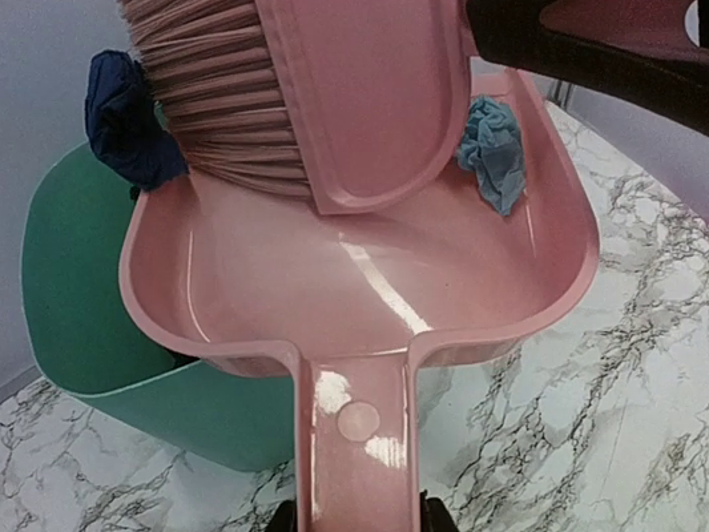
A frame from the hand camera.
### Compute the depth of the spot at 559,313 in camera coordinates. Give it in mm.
99 mm

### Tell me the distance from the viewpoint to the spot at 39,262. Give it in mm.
231 mm

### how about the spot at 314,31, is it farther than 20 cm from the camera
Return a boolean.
false

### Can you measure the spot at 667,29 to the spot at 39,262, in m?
0.308 m

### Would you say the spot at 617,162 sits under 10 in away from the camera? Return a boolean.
false

